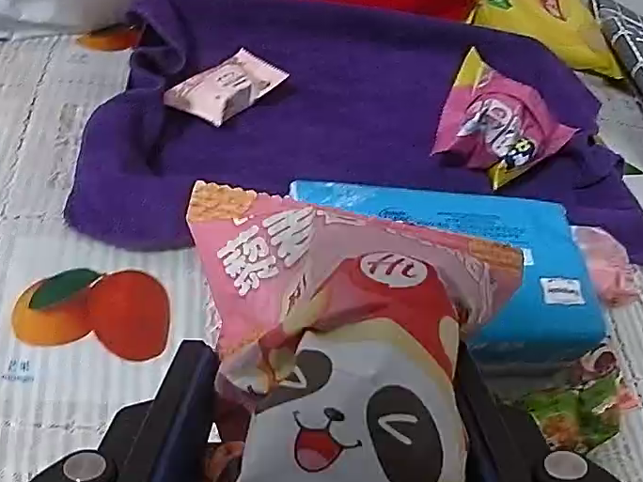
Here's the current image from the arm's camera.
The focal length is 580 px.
Nudging the magenta packet at (x=496, y=121) so it sits further from the image's vertical centre line means moving it which way, right or left?
Right.

If the photo were flipped horizontally, which side would the small pink packet at (x=224, y=88) be on, right or left?
Right.

